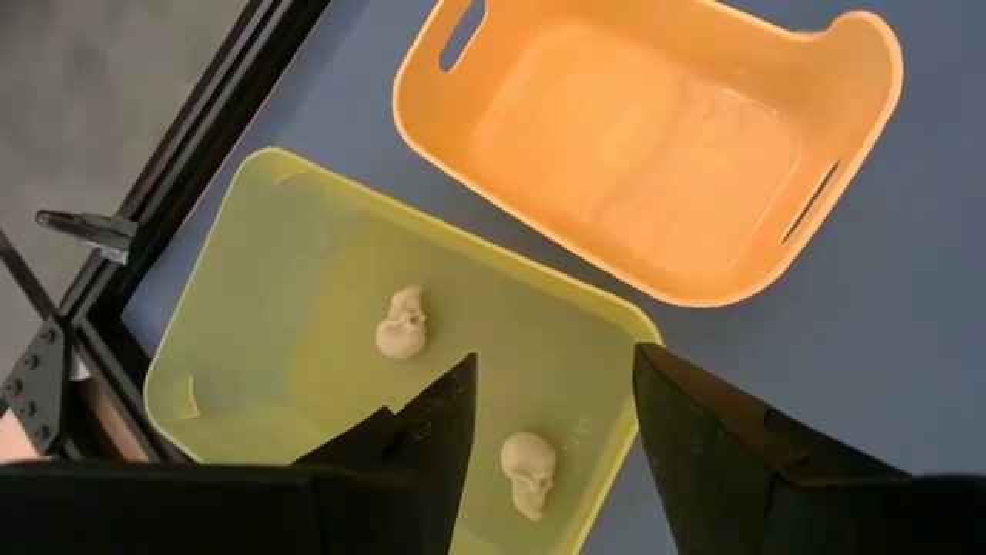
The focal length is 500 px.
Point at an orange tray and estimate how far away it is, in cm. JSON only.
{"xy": [658, 124], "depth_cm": 21.4}
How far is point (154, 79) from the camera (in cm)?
158.2
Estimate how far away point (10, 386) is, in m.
0.314
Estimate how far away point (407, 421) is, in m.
0.069
